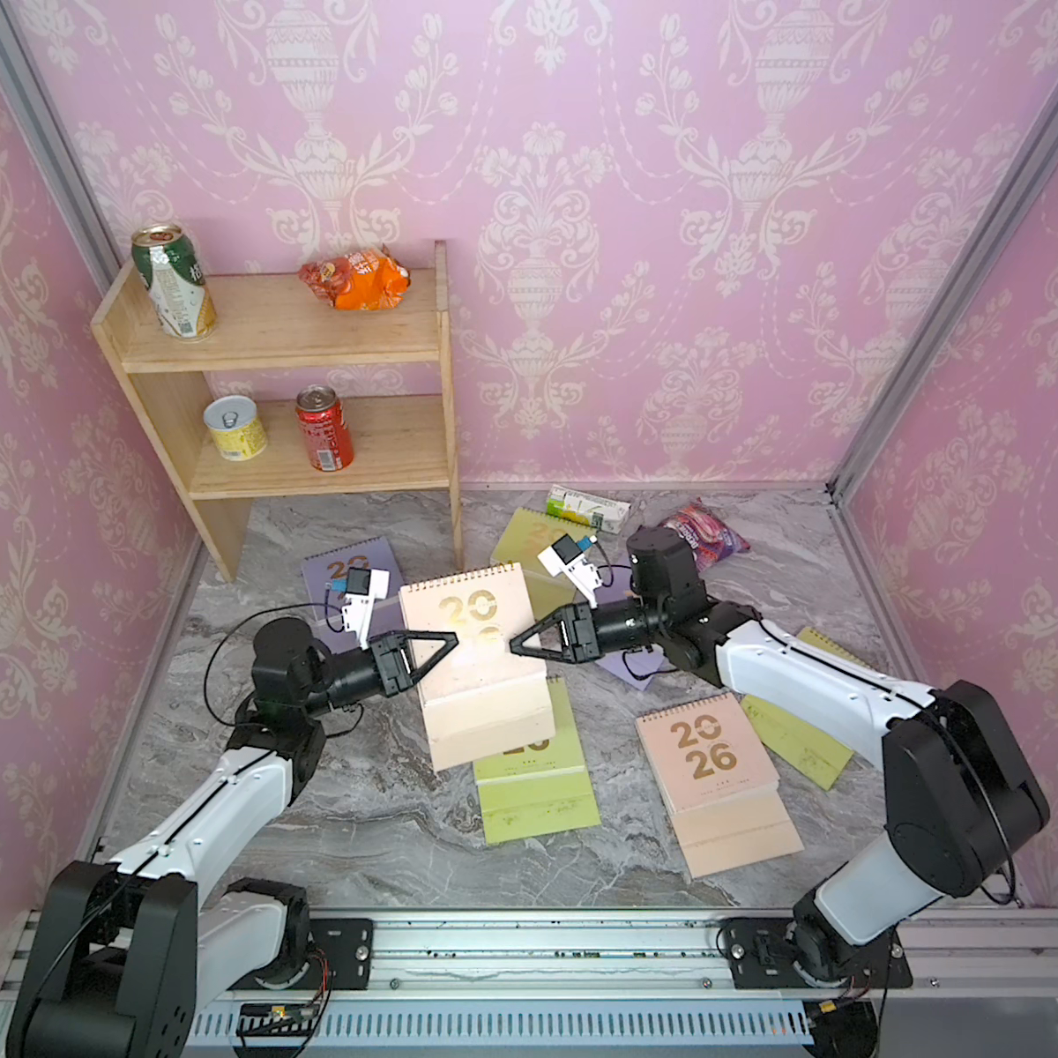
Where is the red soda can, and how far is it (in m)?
(326, 428), 0.885 m
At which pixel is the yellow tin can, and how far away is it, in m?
(234, 420), 0.938 m
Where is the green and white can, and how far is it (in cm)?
(169, 267), 71.7 cm
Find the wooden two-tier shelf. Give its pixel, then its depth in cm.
(298, 396), 88.5 cm
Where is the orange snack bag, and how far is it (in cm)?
(366, 278), 77.3 cm
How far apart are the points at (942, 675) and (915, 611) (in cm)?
11.4
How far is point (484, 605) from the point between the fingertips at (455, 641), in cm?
5.4
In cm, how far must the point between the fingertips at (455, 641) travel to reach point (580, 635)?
15.0
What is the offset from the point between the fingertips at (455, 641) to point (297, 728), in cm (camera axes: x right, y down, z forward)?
-15.2, 7.3, -10.8
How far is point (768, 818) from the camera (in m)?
0.853
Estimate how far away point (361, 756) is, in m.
0.909
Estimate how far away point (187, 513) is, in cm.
95.8
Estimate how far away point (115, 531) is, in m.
0.965
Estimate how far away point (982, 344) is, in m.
0.923
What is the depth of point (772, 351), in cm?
104.0
